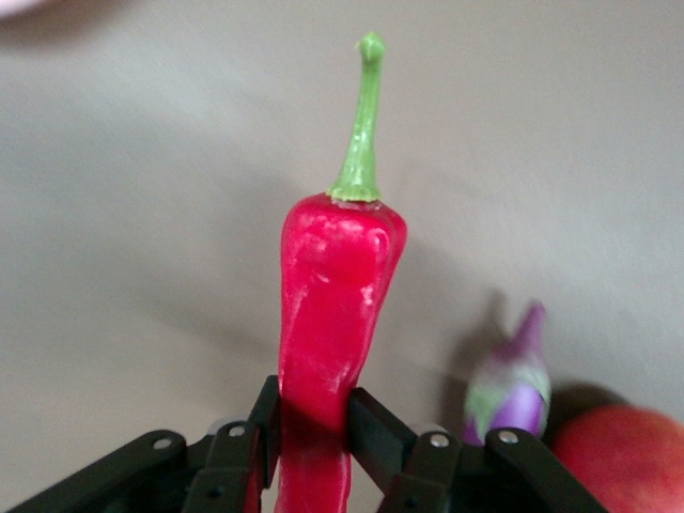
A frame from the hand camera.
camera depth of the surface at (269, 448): 13 centimetres
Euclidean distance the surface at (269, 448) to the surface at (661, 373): 22 centimetres
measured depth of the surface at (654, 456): 18 centimetres
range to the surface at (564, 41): 21 centimetres
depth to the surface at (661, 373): 23 centimetres
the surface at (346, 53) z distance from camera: 21 centimetres
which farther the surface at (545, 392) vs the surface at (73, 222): the surface at (73, 222)
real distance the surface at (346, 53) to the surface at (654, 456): 24 centimetres
